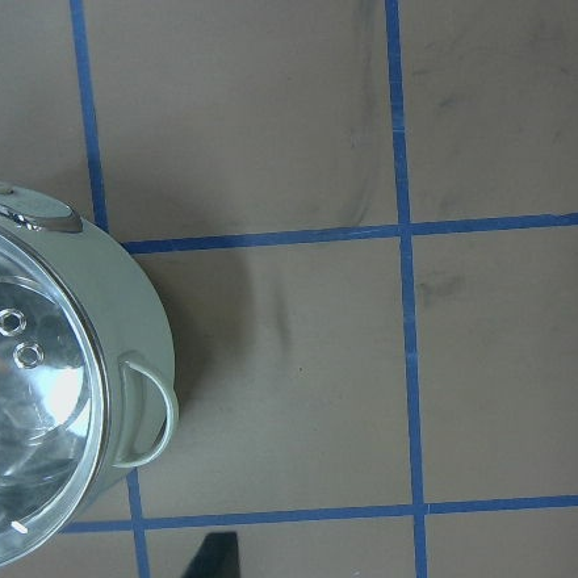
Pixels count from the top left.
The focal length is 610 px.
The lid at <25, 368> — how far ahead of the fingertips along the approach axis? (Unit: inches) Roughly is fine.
Around 11 in
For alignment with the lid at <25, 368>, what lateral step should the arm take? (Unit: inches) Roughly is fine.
Left: 11 in
